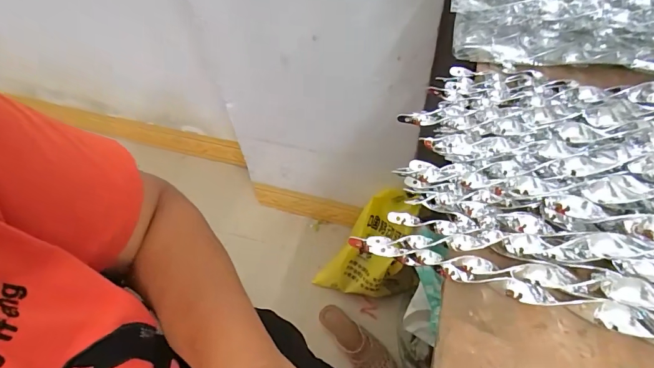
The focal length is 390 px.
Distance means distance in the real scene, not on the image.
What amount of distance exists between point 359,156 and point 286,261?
1.417 feet

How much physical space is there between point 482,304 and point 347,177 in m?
0.707

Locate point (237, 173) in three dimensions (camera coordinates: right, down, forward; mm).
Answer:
(-306, -37, 1335)

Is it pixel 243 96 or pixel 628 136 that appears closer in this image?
pixel 628 136

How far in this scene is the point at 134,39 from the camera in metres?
0.879

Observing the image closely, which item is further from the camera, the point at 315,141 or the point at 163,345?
the point at 315,141

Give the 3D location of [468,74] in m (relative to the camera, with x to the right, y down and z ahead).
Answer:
(0.161, -0.124, 0.443)

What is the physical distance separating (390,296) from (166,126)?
34.76 inches

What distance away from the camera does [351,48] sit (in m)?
0.675

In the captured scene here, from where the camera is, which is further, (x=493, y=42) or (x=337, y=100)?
(x=337, y=100)

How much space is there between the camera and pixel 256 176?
1.113m

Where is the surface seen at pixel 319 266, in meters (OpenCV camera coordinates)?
(-0.023, 0.240, 1.133)

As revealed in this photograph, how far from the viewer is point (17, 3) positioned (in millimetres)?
876

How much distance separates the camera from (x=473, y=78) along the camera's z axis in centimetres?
43.9

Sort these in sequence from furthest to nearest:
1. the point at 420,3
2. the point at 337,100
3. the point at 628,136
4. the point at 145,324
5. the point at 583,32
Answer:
the point at 337,100 > the point at 420,3 > the point at 583,32 > the point at 628,136 > the point at 145,324

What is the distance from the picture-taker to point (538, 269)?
0.941ft

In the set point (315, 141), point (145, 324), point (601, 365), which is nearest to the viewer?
point (145, 324)

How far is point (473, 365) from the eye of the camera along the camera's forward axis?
11.12 inches

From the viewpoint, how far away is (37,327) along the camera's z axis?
0.185 m

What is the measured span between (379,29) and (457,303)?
1.530 feet

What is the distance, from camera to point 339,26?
25.41 inches

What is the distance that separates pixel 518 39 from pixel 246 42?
517 mm

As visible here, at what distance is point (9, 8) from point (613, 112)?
45.81 inches
